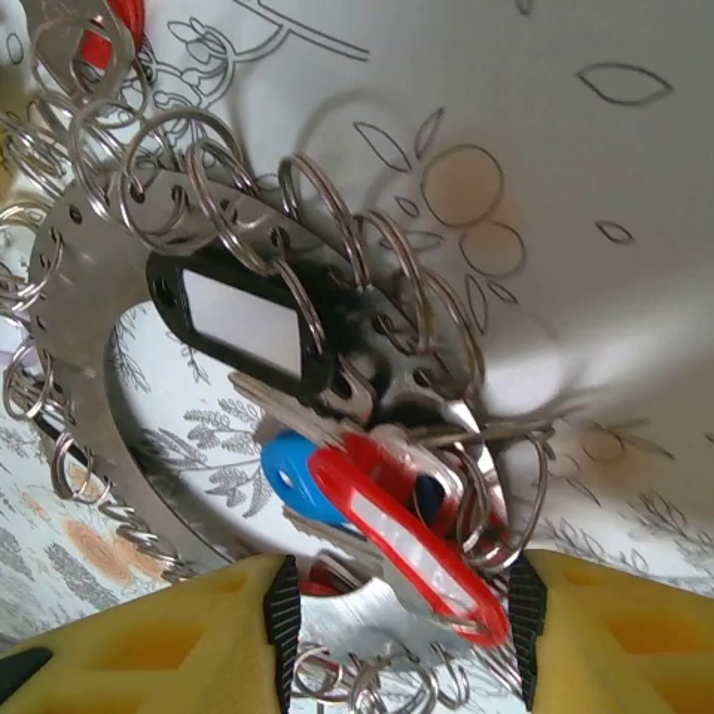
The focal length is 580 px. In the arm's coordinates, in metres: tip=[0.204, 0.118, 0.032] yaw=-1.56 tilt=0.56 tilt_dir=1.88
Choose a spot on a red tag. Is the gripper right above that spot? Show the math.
Red tag: pixel (408, 543)
Going straight down, the gripper lands at: (433, 534)
Gap right in the picture ≈ -0.004 m
Gap up in the picture ≈ -0.003 m
Picture right, in the arm's axes = (cos(yaw), sin(yaw)) = (cos(-1.56), sin(-1.56)) = (0.011, -1.000)
Picture up, in the arm's axes = (-sin(yaw), cos(yaw)) = (1.000, 0.011)
Move = gap right * picture right + gap up * picture up = -0.004 * (0.011, -1.000) + (-0.003) * (1.000, 0.011) = (-0.003, 0.004) m
Target = tip + move = (0.204, 0.118) + (-0.003, 0.004) = (0.201, 0.122) m
Length of the move = sqrt((-0.003)^2 + 0.004^2) = 0.005 m
Lined up (within 0.02 m)? 0.005 < 0.02, so yes
